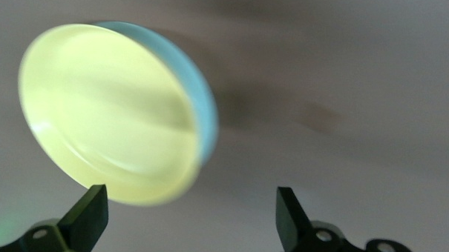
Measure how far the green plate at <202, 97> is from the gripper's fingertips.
10.1 cm from the fingertips.

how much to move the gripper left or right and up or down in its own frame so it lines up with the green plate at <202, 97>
It's 0.3 cm to the right and 4.1 cm up.

